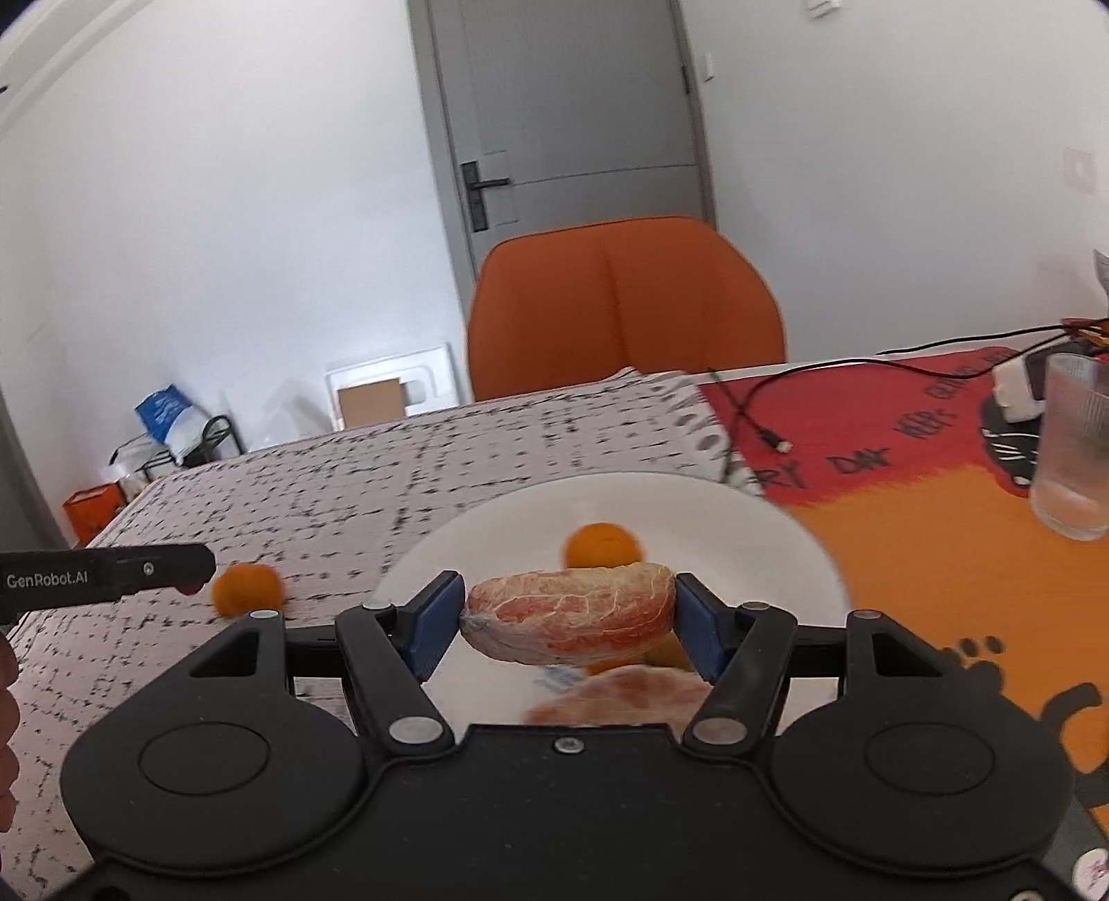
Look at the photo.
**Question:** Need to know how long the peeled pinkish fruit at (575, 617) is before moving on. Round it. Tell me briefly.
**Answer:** I'd say 5 centimeters.

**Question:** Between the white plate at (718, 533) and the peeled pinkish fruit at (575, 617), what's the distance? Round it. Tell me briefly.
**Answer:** That's roughly 15 centimeters.

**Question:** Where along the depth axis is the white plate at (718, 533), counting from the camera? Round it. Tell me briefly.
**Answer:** Somewhere near 24 centimeters.

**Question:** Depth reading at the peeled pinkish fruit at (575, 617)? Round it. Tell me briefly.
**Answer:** I'd estimate 11 centimeters.

